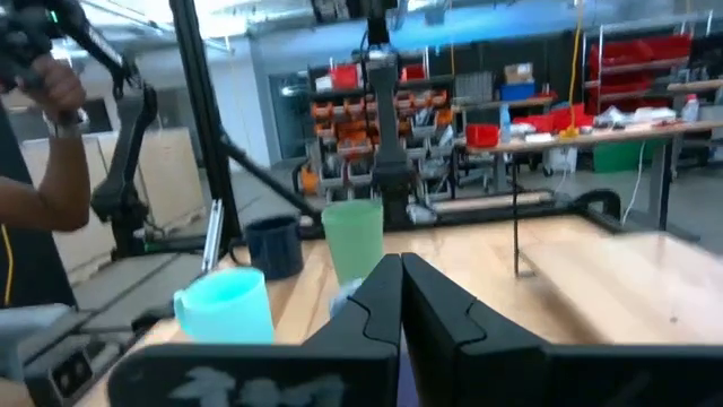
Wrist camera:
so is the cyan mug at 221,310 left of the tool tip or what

Yes.

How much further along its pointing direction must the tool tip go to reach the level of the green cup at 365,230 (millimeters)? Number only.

335

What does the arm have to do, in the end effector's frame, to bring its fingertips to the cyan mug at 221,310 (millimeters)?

left 149, down 167, forward 201

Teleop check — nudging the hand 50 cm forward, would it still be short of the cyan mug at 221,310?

No.

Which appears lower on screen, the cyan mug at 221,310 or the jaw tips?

The cyan mug at 221,310.

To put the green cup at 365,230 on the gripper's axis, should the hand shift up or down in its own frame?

down

